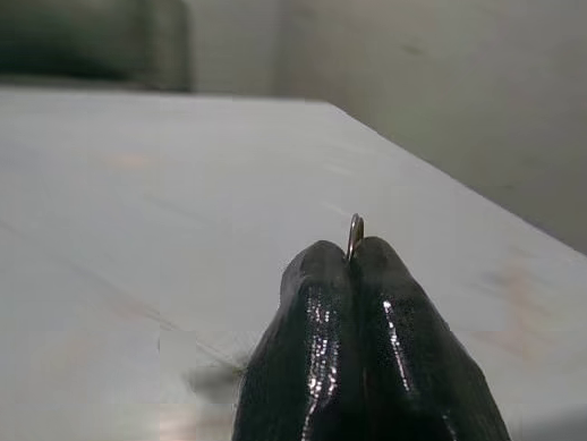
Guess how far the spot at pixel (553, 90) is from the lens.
79.1 centimetres
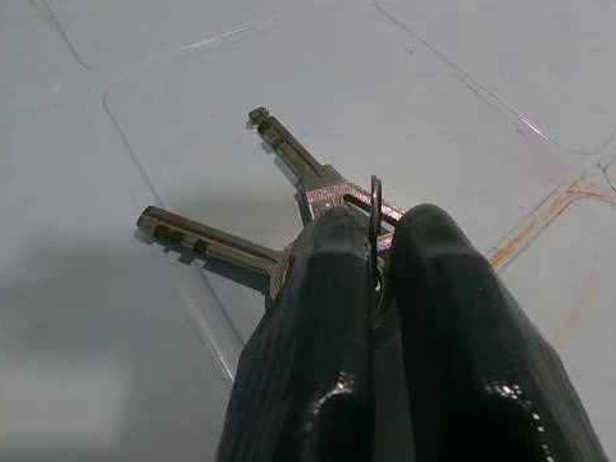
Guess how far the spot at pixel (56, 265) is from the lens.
11.2 centimetres
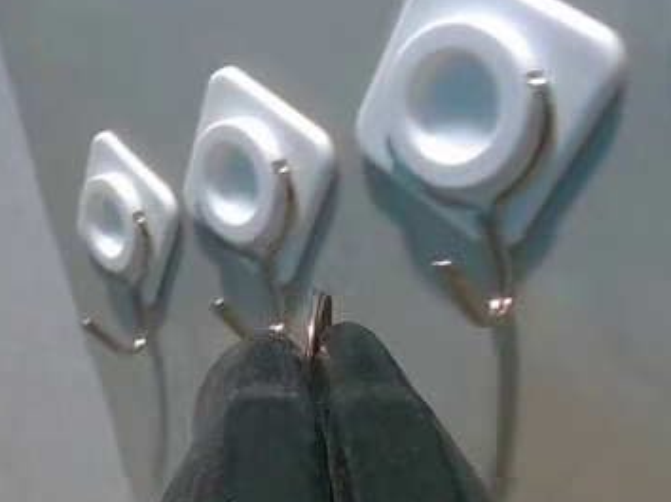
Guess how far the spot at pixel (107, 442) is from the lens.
27.6 centimetres
